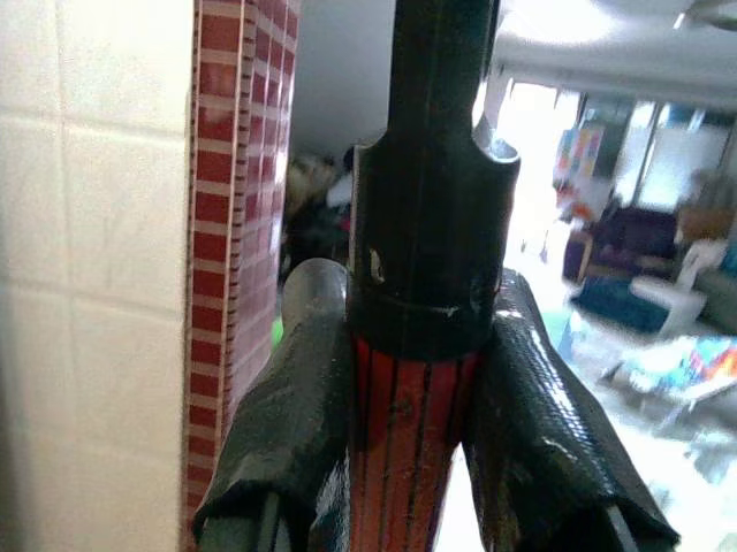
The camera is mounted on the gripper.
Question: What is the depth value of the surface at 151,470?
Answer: Around 732 millimeters

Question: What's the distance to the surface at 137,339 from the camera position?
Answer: Around 677 millimeters

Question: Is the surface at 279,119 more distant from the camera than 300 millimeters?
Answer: Yep

